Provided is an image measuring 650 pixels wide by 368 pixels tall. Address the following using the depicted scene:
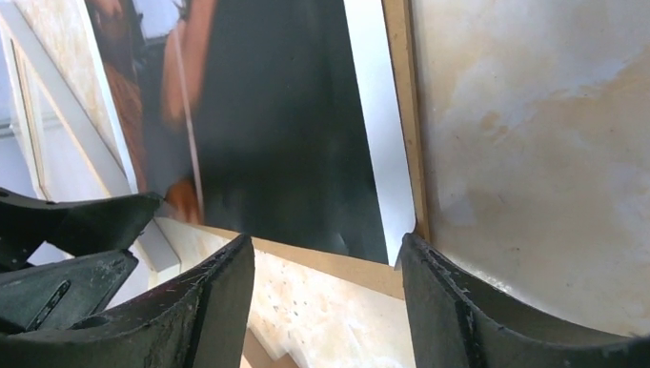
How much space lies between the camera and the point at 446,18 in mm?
121

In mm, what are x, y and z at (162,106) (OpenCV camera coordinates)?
(-109, -52, 279)

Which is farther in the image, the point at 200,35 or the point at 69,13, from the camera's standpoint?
the point at 69,13

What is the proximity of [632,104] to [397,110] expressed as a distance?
66 millimetres

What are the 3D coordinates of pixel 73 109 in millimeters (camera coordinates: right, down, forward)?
(-259, -77, 431)

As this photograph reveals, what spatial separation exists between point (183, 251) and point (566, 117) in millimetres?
299

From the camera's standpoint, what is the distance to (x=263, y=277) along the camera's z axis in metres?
0.250

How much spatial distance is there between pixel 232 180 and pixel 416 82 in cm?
13.5

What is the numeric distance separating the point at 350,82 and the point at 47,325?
0.213 m

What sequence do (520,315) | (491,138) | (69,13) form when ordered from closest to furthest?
(520,315)
(491,138)
(69,13)

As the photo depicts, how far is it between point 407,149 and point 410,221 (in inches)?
1.05

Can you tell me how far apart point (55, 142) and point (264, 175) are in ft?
1.651

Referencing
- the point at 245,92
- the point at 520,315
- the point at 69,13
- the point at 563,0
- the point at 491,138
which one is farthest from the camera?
the point at 69,13

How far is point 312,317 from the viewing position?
0.734 ft

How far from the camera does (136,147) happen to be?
33.5 centimetres

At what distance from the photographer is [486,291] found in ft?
0.301

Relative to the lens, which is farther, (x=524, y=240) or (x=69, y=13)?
(x=69, y=13)

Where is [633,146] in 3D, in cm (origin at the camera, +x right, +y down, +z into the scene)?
(7.4, -0.9, 9.6)

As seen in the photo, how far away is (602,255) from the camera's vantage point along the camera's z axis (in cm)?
10.7

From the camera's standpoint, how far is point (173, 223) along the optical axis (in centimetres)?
33.3

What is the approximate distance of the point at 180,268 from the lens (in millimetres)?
351

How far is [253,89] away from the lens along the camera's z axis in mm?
197
